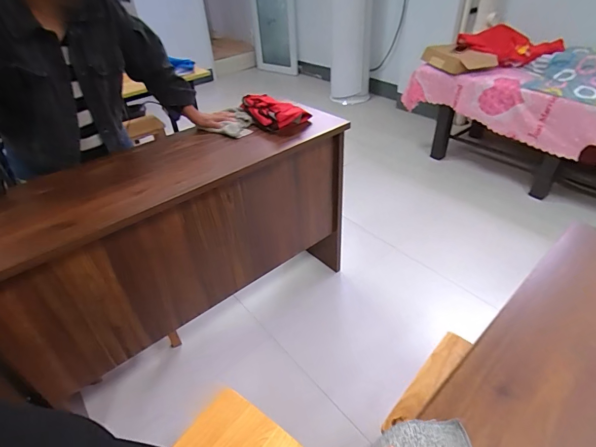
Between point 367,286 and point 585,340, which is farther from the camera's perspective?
point 367,286

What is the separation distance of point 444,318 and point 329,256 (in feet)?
2.08

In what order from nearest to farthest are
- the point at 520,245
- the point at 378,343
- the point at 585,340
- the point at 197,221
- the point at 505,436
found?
1. the point at 505,436
2. the point at 585,340
3. the point at 197,221
4. the point at 378,343
5. the point at 520,245

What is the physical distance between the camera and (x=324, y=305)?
5.552ft

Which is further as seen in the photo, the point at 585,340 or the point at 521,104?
the point at 521,104

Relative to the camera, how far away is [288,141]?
1153 millimetres

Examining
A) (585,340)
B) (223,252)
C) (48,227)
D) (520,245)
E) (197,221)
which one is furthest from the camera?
(520,245)

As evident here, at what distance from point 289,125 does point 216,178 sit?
13.66 inches

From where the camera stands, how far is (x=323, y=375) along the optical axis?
5.811 ft

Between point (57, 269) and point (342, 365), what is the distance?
131.8 cm

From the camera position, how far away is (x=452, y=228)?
2.15 metres

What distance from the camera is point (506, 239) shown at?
6.838 ft

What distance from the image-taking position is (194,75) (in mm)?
1969

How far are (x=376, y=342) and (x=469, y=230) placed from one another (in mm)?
937

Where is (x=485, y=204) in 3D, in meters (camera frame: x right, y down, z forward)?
(1.149, -0.116, 2.220)

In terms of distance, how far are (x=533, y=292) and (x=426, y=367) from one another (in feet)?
1.04

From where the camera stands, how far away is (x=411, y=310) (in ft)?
5.72

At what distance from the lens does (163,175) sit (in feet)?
3.33

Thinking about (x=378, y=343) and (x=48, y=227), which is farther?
(x=378, y=343)

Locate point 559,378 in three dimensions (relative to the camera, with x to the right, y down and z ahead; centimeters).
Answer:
(37.4, 22.1, 51.8)

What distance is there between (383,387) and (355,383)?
0.13 metres

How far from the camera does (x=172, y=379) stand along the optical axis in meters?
1.33

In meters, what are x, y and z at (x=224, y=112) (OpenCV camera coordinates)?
(-0.259, -0.391, 1.281)
